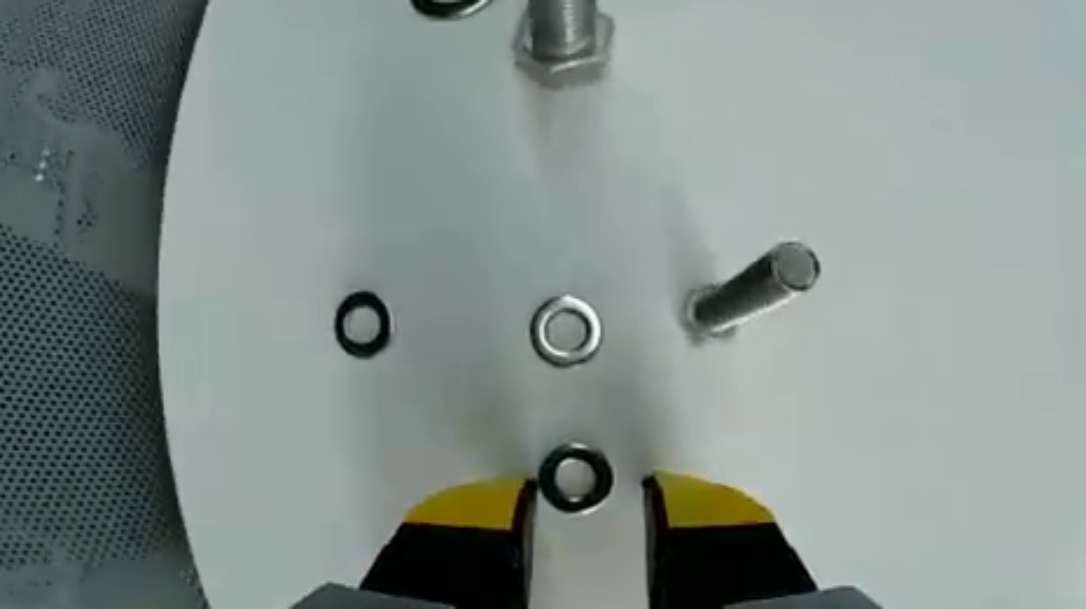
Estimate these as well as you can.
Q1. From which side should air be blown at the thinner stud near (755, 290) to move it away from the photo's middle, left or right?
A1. left

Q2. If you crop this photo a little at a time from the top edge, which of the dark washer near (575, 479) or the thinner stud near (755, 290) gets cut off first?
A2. the thinner stud

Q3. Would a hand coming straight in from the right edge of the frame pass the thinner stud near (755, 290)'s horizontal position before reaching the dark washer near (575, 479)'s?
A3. yes

